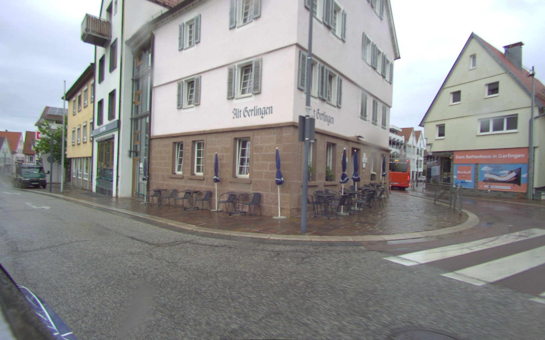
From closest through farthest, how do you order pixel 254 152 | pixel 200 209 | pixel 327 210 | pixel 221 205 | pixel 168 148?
pixel 327 210 → pixel 254 152 → pixel 221 205 → pixel 200 209 → pixel 168 148

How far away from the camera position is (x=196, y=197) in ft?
38.4

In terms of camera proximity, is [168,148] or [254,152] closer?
[254,152]

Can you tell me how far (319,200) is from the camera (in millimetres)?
9460

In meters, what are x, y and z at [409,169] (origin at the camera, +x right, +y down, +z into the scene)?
(13.14, 0.08, 26.39)

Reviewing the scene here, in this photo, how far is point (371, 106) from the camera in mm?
14237

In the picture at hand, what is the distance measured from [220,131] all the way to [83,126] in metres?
23.6

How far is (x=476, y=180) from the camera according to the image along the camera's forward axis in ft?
67.8

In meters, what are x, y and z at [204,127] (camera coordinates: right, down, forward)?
(-2.63, -1.65, 11.63)

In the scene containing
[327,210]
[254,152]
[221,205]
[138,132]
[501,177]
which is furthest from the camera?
[501,177]

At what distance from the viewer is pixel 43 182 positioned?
91.2 ft

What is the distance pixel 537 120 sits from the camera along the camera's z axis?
17418 mm

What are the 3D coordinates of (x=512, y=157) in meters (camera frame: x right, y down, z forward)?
(16.11, -0.76, 18.66)

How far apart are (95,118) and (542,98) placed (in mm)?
31596

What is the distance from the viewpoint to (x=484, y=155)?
66.1ft

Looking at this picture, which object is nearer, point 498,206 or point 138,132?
point 138,132

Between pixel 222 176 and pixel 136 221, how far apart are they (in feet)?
26.4

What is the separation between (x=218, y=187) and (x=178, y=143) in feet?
12.2

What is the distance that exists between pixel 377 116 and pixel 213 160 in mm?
9037

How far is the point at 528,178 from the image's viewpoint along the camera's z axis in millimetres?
17801

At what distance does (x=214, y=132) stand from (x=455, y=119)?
20.1 m

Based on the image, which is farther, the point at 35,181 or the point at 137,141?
the point at 35,181

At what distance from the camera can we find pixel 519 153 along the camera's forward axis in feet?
60.1
